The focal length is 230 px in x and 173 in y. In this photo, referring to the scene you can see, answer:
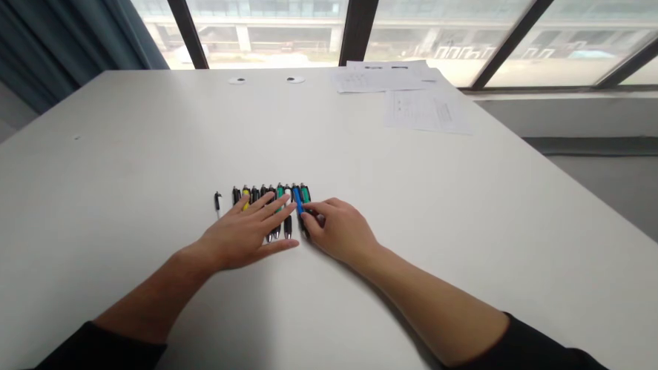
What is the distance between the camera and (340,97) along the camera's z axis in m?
0.74

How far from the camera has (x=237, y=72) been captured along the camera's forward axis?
809 millimetres

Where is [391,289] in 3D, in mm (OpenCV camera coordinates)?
(70, 160, 277)

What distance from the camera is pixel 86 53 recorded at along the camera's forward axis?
0.88 m

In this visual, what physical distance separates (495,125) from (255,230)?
26.85 inches

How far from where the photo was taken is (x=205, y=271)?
0.860ft

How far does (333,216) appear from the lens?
31.7cm

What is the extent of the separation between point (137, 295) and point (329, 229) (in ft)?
0.78

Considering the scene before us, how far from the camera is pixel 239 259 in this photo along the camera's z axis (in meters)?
0.29

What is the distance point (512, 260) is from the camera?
0.38 metres

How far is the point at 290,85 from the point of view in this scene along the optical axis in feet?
2.57

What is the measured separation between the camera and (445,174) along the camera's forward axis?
505mm

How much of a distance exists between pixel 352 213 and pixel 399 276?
10.8cm

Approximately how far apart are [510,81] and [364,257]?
6.986ft

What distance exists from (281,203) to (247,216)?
6.5 centimetres

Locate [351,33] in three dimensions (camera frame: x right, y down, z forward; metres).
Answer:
(0.099, -0.972, 1.166)

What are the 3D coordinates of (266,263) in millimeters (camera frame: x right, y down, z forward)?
(-88, 146, 314)
